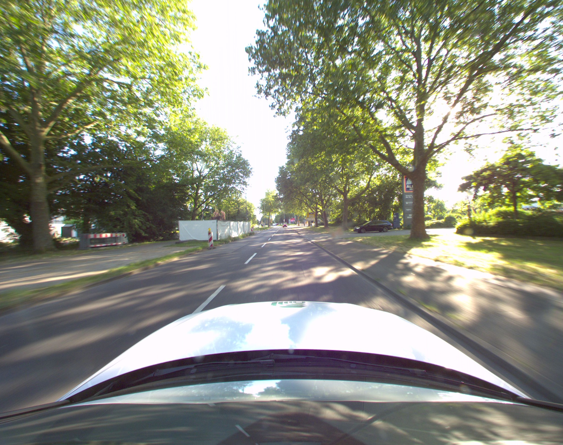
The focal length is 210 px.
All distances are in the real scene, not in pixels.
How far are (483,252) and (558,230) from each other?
8.50 meters

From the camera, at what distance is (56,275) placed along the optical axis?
784cm

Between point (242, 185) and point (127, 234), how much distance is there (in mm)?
16769

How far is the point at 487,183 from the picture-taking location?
16204 millimetres

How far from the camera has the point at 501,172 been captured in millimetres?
17047

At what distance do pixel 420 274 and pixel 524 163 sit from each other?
51.9ft

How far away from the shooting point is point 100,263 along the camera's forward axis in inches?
409

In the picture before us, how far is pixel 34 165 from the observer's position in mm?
12648

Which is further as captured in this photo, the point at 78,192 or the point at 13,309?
the point at 78,192

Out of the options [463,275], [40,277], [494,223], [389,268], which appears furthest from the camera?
[494,223]

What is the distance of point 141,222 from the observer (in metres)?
20.1

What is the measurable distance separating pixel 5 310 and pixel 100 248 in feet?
44.7

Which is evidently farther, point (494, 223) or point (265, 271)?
point (494, 223)

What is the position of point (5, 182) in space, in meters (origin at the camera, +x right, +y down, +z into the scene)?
(-19.79, -2.72, 14.89)

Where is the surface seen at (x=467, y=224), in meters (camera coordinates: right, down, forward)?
(16.18, 0.25, 18.71)

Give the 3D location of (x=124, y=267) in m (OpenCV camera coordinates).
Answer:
(-6.88, 1.95, 9.01)

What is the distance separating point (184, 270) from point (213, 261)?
5.47ft

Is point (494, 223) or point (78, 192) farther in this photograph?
point (78, 192)

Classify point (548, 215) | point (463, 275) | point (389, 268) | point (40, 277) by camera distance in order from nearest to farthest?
point (463, 275) < point (389, 268) < point (40, 277) < point (548, 215)

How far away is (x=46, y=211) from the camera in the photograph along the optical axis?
495 inches

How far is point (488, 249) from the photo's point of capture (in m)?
10.1

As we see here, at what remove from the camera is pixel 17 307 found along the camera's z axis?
14.5ft

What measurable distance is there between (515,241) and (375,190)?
27.1 meters
